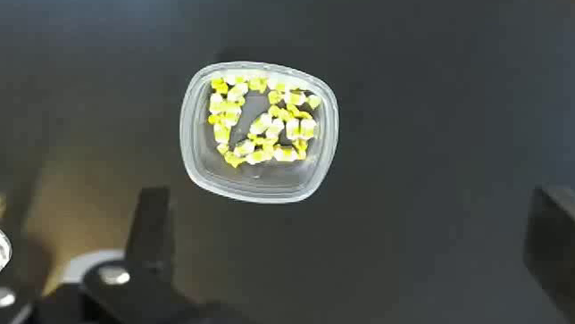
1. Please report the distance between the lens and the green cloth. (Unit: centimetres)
No green cloth visible.
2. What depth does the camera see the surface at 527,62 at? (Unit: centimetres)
72.5 centimetres.
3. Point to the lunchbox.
257,178
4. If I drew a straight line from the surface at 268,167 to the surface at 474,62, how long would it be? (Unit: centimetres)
26.1 centimetres.
